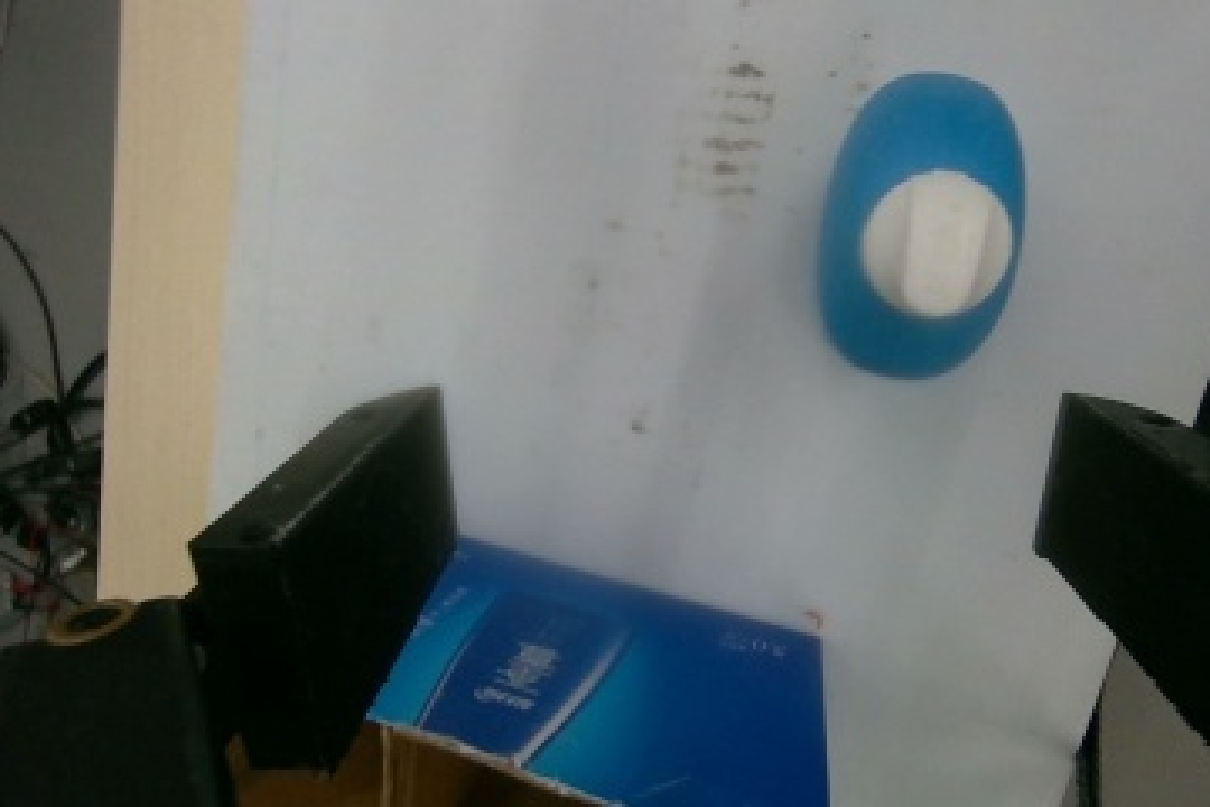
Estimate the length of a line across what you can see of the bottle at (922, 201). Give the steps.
True size ≈ 8.0 cm
Edges: (922, 75), (922, 374)
Apparent size = 374 − 75 = 299 px
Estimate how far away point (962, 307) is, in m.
0.163
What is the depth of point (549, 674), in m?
0.296
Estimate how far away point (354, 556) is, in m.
0.076
